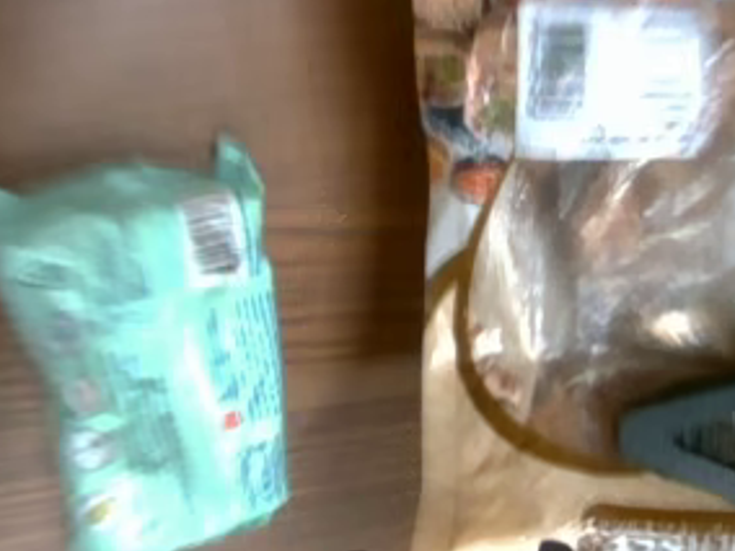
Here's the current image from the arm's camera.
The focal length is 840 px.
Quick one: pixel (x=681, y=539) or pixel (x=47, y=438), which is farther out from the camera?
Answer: pixel (x=47, y=438)
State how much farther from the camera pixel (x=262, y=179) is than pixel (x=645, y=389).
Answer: 0.045 m
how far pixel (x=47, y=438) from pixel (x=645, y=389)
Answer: 0.185 m
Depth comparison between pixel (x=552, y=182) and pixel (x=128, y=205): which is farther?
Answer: pixel (x=128, y=205)
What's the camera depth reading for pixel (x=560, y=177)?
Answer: 0.205 m
